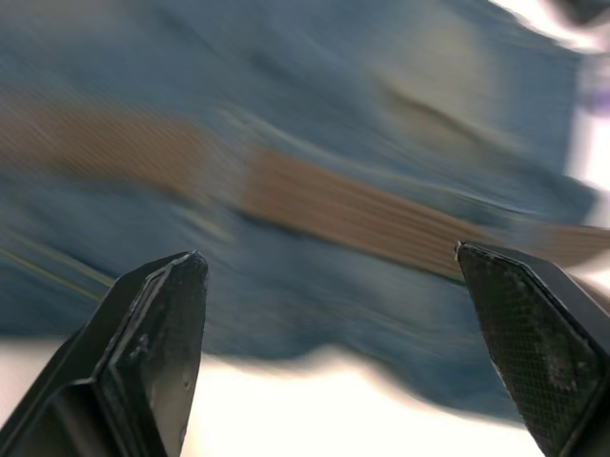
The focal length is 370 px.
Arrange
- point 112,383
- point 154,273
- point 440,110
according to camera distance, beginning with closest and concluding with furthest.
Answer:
point 112,383 < point 154,273 < point 440,110

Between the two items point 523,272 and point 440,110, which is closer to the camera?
point 523,272

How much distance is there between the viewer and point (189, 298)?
8.5 cm

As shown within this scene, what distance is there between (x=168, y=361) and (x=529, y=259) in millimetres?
75

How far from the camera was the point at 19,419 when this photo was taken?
0.170 ft

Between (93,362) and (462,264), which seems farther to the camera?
(462,264)

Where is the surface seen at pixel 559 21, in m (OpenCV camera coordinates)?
(0.292, -0.229, 0.402)

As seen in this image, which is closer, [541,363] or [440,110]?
[541,363]

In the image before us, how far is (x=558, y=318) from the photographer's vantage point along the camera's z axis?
0.062 m

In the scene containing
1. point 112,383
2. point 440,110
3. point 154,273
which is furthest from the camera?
point 440,110

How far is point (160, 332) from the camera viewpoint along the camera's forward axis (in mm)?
66

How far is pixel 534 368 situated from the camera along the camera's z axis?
0.068m

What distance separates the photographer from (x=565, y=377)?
0.060 m

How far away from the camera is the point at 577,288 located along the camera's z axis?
0.216ft

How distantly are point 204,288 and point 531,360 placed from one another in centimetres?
7.7

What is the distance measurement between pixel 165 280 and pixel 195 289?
0.019 meters

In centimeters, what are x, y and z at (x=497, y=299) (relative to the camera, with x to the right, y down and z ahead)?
(4.4, 1.7, 8.1)

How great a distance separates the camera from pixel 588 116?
35.4cm

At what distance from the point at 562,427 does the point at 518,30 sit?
1.377 feet

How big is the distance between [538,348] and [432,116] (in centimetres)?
23.4

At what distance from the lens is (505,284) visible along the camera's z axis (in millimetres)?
77

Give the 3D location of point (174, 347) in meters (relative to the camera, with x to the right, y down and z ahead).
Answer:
(-0.024, 0.024, 0.072)
